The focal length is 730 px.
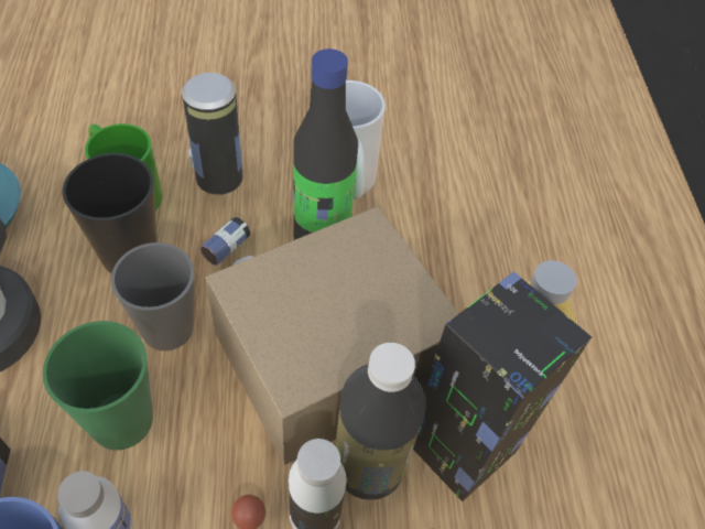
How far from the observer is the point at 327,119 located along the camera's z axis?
24.48 inches

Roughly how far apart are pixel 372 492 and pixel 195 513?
149 mm

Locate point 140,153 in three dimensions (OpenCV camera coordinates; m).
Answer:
(-0.230, -0.120, 0.776)

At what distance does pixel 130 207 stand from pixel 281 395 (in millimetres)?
293

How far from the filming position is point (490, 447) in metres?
0.53

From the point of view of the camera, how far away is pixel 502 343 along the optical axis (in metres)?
0.47

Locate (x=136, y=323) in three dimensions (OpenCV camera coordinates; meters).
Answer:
(-0.194, 0.053, 0.641)

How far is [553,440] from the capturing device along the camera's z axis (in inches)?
25.94

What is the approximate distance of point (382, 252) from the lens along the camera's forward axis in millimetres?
644

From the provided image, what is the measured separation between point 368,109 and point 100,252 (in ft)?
1.04

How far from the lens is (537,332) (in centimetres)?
48.2

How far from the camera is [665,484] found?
642 millimetres

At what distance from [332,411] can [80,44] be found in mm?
639

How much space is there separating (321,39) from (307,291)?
19.00 inches

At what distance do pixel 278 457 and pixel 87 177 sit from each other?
32.1cm

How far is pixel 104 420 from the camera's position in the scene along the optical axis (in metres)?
0.55

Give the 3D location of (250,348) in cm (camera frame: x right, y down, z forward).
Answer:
(-8.2, 6.8, 58.0)

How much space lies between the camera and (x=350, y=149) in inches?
25.65
